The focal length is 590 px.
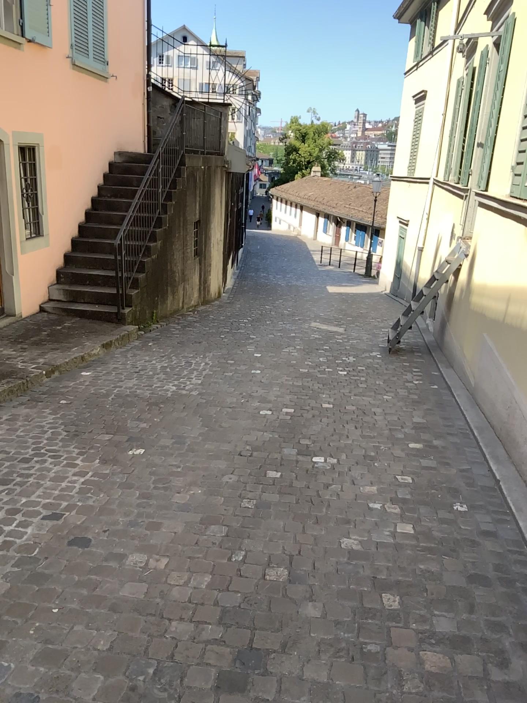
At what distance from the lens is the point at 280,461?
11.9 feet

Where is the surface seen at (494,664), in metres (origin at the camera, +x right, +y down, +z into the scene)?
(0.77, 1.05, 1.96)

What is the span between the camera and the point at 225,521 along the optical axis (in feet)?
9.39

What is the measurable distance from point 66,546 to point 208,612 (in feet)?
2.61

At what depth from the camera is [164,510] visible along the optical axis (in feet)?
9.69

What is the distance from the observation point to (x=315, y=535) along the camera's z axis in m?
2.76

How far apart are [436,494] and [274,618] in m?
1.45

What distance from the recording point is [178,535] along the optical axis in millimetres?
2721

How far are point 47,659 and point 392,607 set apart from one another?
125cm

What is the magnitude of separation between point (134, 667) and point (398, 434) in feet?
8.98

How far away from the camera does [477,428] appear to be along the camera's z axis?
172 inches

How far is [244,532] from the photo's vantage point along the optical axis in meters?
2.76

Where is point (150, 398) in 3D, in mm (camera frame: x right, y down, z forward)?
(-943, 404, 4855)

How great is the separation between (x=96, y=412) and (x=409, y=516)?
2.53 meters

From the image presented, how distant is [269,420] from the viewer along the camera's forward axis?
4.42 metres

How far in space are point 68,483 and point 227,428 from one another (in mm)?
1293

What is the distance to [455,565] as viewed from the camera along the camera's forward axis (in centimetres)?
255

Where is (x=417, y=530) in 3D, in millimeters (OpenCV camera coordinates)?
(743, 879, 2850)
